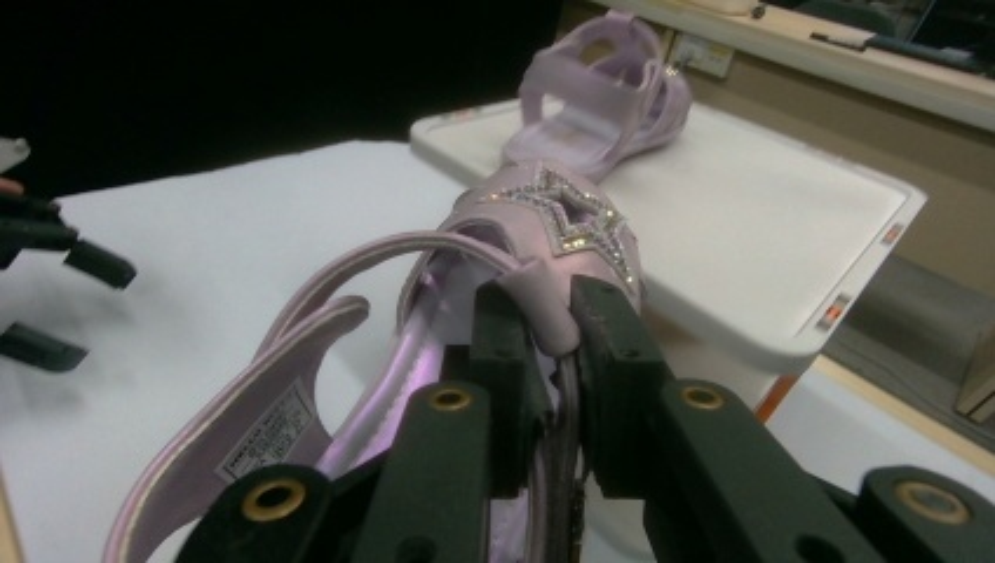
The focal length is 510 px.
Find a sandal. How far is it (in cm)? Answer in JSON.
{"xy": [623, 95], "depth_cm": 23.7}
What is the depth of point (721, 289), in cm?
21.4
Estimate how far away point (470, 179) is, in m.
0.269
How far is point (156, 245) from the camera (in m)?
0.451
